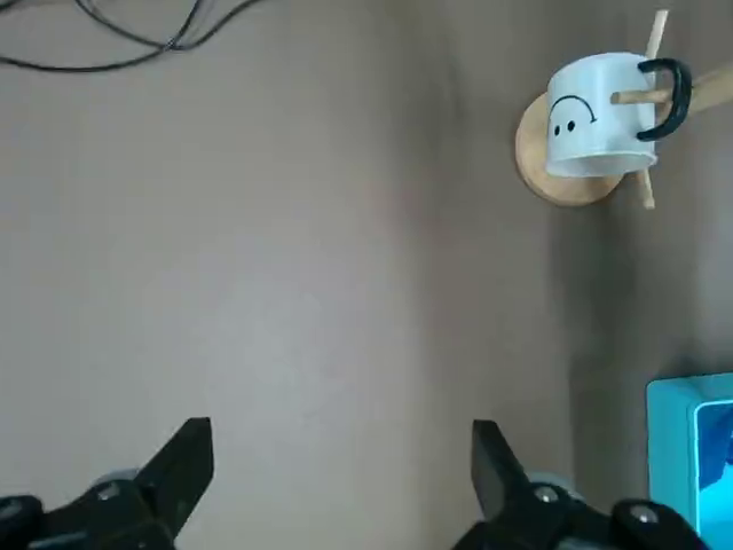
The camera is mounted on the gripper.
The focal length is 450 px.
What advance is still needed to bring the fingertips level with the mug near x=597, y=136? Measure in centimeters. 24.1 cm
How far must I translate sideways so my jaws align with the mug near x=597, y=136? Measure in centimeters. right 19.8 cm
